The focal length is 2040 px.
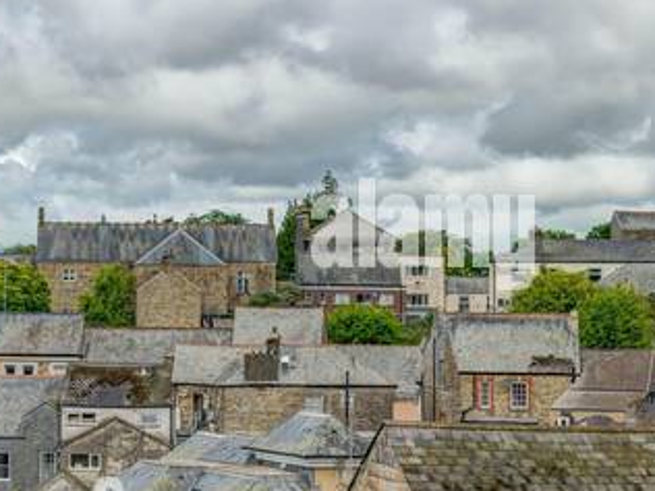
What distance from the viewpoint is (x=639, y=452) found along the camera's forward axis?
27.2 meters

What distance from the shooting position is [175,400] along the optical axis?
79680 millimetres

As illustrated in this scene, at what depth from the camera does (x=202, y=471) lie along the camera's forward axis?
47414 mm

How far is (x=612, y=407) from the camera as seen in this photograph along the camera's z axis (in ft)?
250

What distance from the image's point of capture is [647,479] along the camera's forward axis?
2666 cm

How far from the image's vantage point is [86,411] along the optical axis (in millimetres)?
77378

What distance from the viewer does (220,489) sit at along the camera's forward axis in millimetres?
42253

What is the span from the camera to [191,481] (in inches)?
1825
